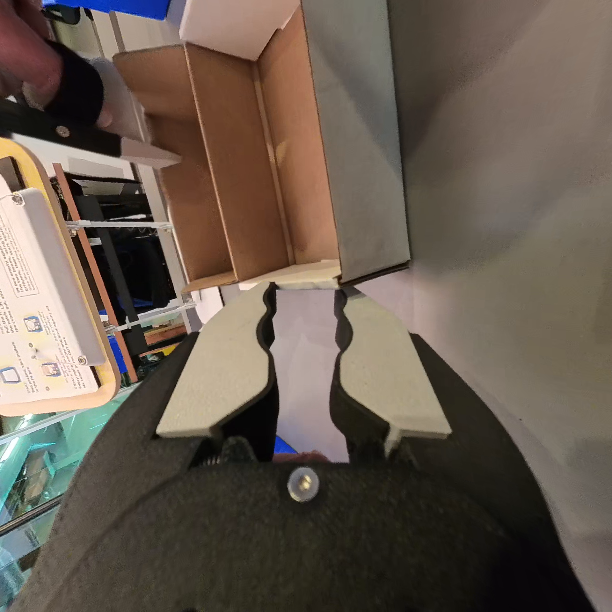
Q1. Which is nearest the camera out of point x=341, y=407 and the grey table at pixel x=513, y=198?
A) point x=341, y=407 B) the grey table at pixel x=513, y=198
A1. A) point x=341, y=407

Q2. So how far is the grey table at pixel x=513, y=198 from point x=326, y=391?
A) 19.3 cm B) 9.0 cm
A2. A) 19.3 cm

Q3. Determine whether point x=72, y=129 is located at a distance greater than 9 cm from the camera.
A) No B) Yes
A3. B) Yes

Q4. Depth to point x=563, y=52, please.
A) 7.9 cm B) 12.0 cm
A4. A) 7.9 cm

Q5. Of the two, point x=377, y=205 and point x=28, y=140, which is closest to the camera?
A) point x=28, y=140 B) point x=377, y=205
A5. B) point x=377, y=205

